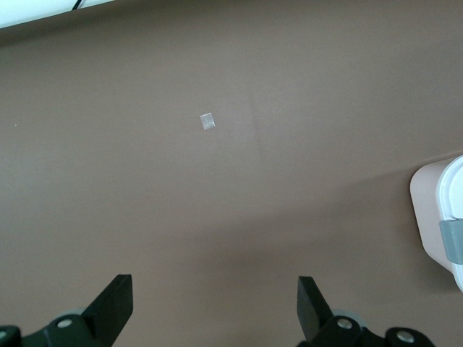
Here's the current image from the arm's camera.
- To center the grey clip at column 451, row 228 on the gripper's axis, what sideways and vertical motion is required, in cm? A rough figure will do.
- right: 33 cm and down: 3 cm
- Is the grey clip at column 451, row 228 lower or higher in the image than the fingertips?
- higher
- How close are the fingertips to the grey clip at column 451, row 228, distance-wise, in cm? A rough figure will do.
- 41 cm
